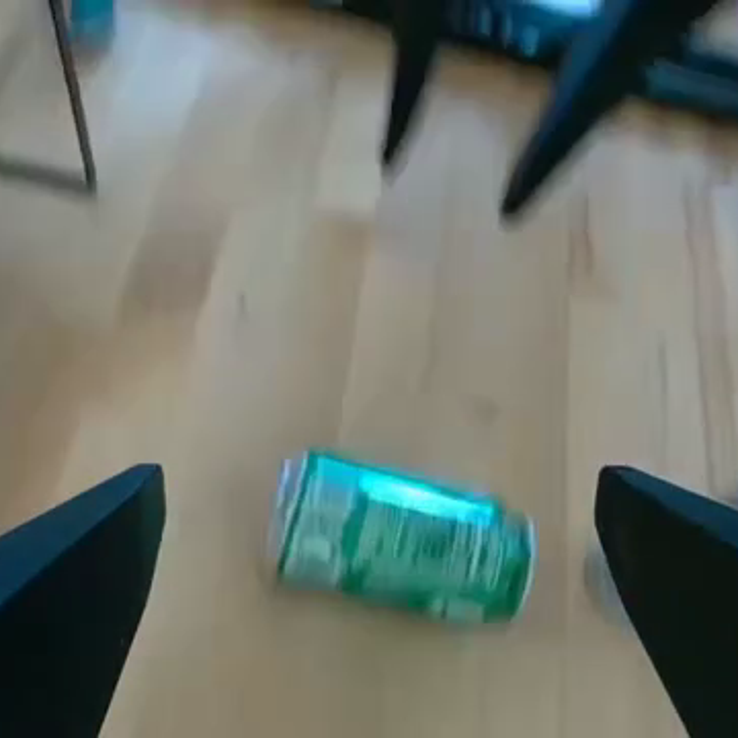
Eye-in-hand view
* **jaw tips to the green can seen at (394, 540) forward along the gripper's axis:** 15.6 cm
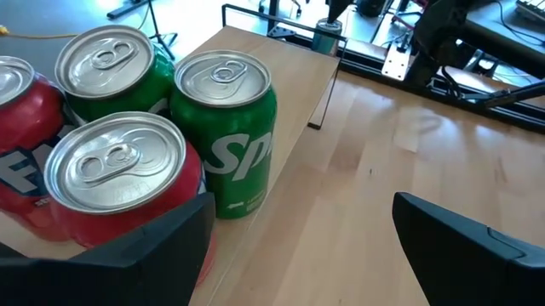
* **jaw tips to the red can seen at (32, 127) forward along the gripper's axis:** 3.6 cm
